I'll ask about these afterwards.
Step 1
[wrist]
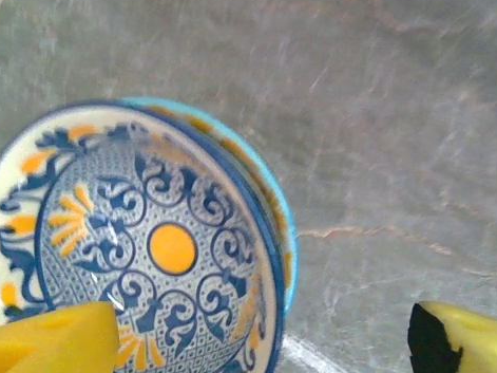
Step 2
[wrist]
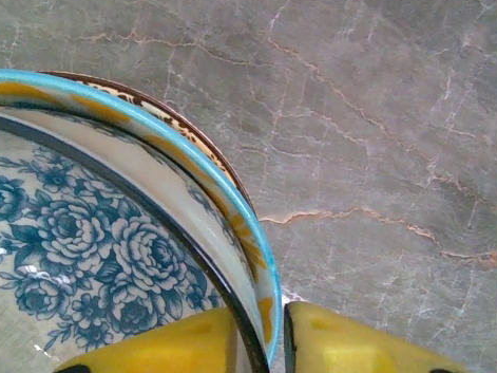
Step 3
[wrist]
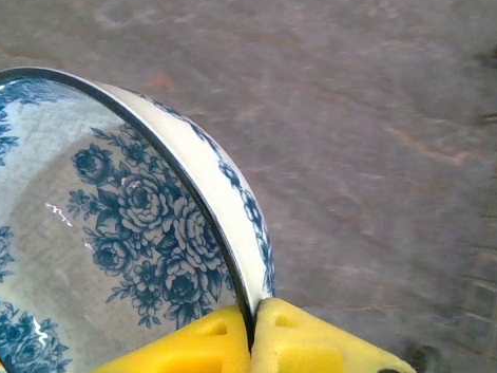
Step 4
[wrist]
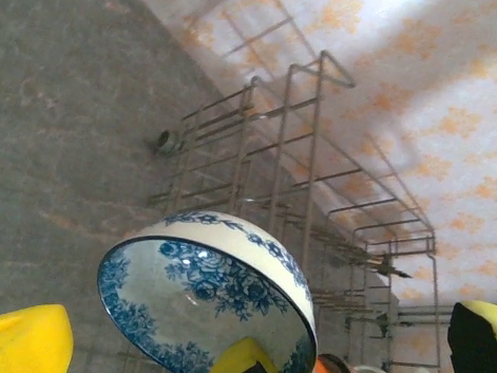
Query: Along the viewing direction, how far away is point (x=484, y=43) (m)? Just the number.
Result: 0.464
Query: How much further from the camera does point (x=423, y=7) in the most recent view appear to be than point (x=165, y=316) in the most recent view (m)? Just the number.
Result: 0.206
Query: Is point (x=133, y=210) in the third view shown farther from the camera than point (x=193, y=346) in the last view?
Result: No
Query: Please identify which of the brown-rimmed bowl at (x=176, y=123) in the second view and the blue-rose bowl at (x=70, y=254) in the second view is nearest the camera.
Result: brown-rimmed bowl
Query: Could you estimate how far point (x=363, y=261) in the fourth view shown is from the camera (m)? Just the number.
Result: 0.824
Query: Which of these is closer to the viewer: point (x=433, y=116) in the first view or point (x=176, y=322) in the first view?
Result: point (x=176, y=322) in the first view
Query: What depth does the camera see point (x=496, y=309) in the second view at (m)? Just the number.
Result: 0.212
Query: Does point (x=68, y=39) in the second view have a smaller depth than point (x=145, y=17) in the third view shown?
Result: Yes
